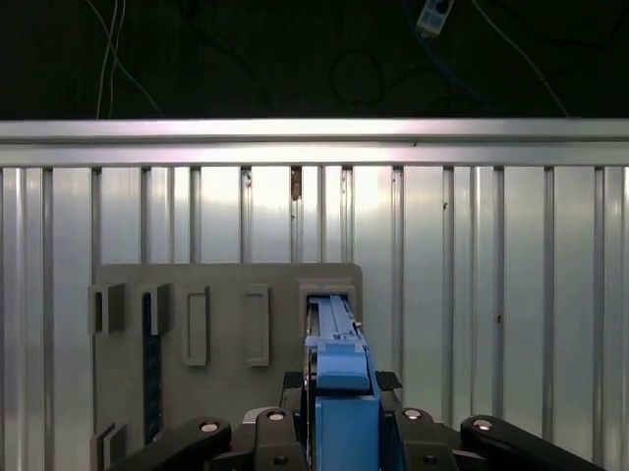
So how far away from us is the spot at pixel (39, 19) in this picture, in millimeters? Approx. 1134 millimeters.
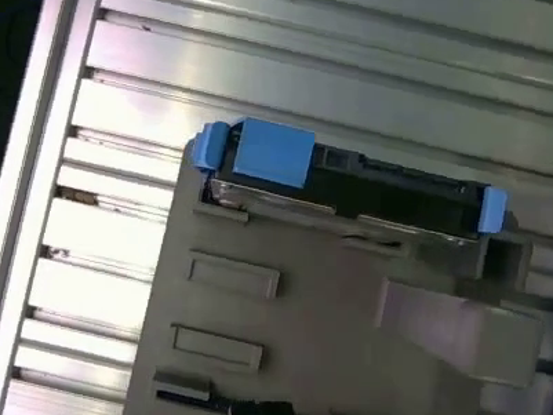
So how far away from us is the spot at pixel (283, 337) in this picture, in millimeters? Approx. 341 millimeters.
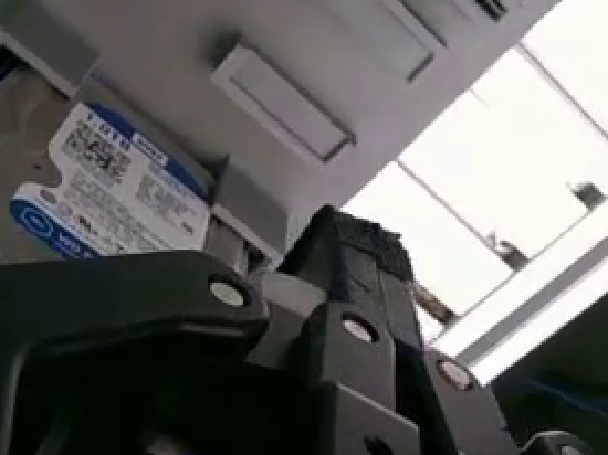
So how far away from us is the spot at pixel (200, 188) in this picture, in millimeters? Approx. 324 millimeters.
